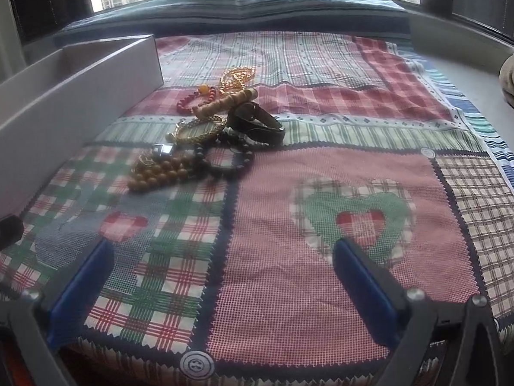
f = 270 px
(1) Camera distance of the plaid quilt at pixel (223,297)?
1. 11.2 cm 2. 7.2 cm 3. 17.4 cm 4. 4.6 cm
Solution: 3. 17.4 cm
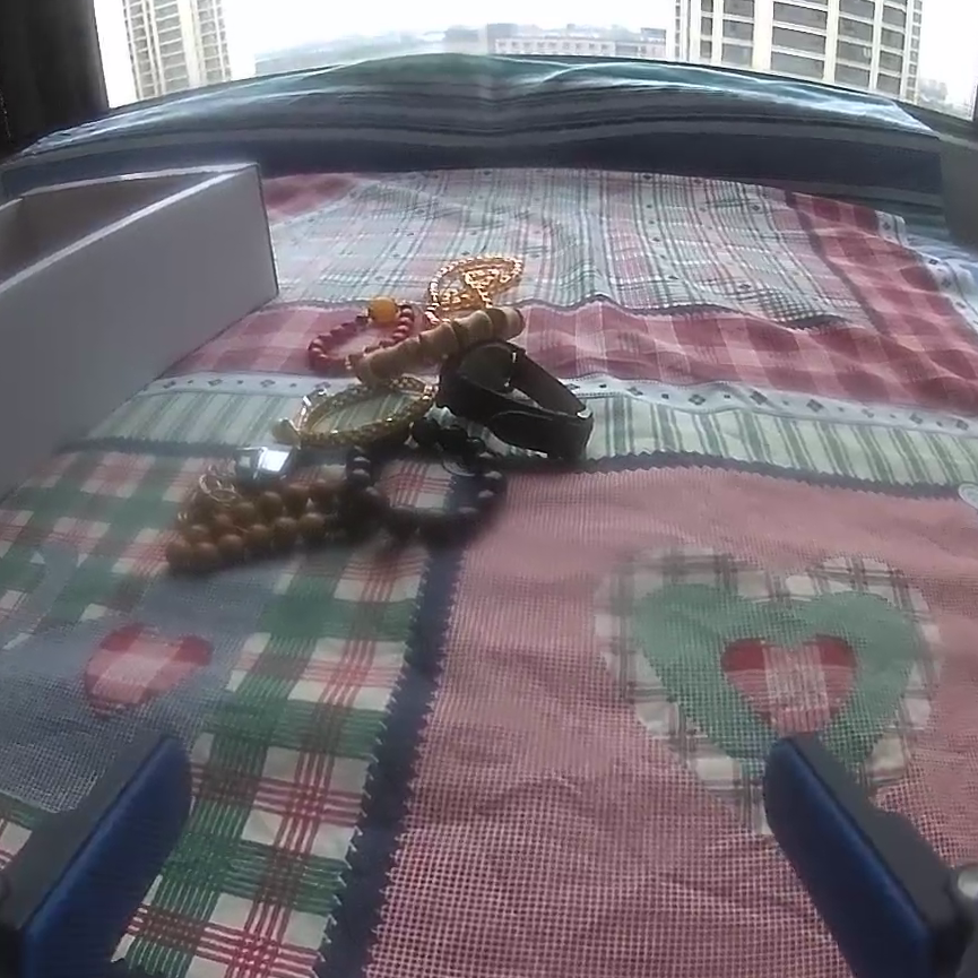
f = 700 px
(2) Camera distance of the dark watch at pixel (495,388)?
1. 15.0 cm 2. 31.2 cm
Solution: 2. 31.2 cm
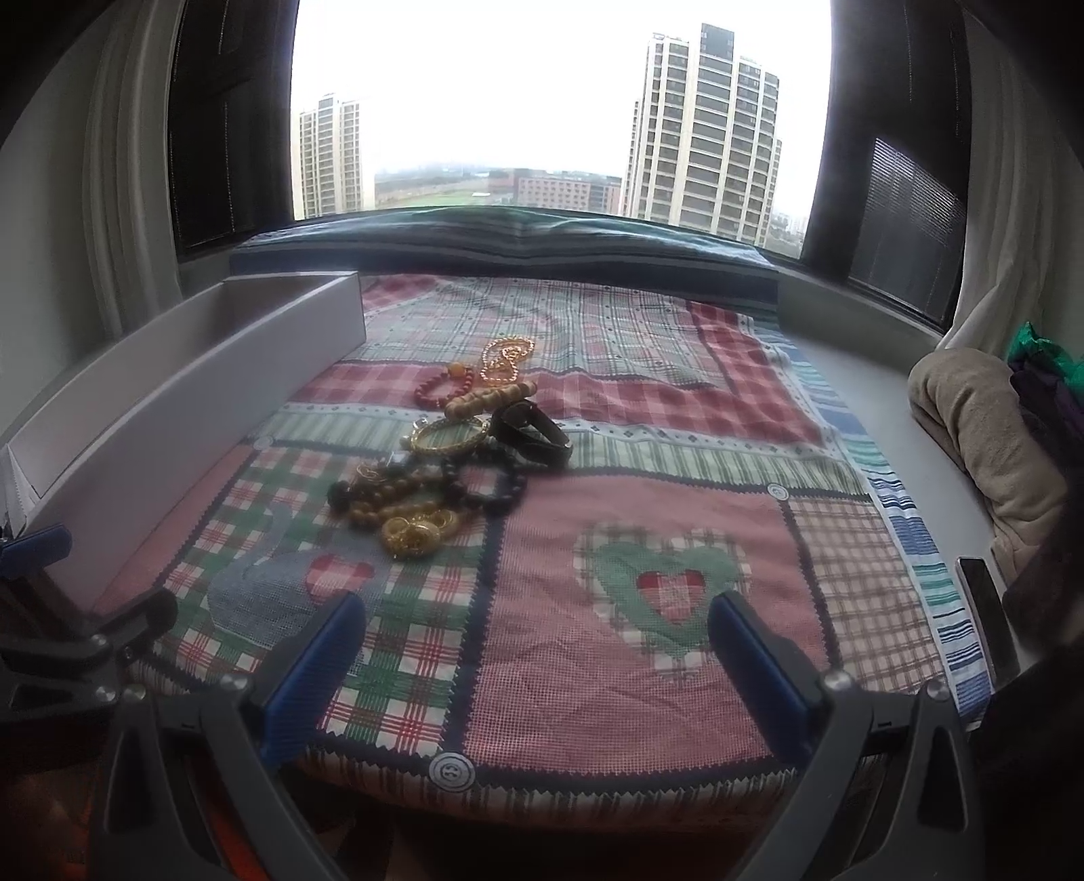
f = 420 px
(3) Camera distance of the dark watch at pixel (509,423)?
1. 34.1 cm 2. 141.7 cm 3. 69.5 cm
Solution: 1. 34.1 cm
